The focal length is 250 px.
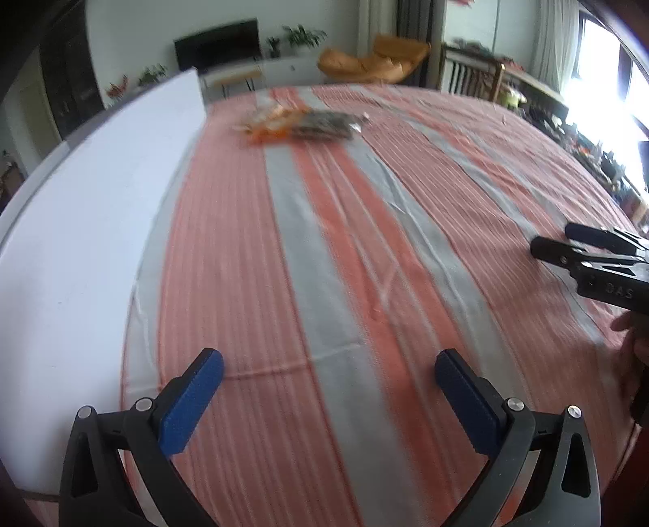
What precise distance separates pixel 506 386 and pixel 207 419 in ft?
0.485

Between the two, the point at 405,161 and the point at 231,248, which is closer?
the point at 231,248

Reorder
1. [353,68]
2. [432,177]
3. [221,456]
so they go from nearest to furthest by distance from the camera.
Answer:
1. [221,456]
2. [432,177]
3. [353,68]

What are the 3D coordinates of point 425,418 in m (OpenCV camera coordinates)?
(0.043, 0.063, 0.092)

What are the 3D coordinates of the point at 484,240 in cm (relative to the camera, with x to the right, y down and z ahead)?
(11.1, -2.6, 15.3)

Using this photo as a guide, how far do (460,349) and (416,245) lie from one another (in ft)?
0.228

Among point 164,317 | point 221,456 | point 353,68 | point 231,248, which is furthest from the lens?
point 353,68

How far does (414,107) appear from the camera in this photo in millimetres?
324

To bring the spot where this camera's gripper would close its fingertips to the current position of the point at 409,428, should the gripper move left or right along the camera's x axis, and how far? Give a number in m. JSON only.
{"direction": "right", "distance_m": 0.035}

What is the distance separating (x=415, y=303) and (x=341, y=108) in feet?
1.023

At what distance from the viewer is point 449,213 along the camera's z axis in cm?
16.8

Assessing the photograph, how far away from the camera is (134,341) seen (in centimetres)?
11.4

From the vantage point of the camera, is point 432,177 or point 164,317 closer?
point 164,317

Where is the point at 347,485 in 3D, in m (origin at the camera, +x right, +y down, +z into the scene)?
(0.007, 0.086, 0.077)

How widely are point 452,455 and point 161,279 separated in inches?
7.52

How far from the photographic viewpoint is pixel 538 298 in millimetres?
125

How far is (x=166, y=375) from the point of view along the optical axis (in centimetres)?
10.4

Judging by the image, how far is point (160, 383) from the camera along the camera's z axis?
102 millimetres

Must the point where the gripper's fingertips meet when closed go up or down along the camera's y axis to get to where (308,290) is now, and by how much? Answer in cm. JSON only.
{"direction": "up", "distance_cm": 2.8}

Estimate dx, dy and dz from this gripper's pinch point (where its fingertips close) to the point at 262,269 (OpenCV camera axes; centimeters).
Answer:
(-3.8, -3.9, 0.9)

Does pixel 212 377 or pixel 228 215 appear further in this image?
pixel 228 215

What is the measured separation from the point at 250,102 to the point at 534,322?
479 mm

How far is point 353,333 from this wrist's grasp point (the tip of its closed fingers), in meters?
0.019

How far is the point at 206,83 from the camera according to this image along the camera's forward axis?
5.591 ft

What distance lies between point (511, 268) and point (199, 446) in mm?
209

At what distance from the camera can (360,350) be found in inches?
4.43

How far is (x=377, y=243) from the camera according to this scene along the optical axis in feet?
0.491
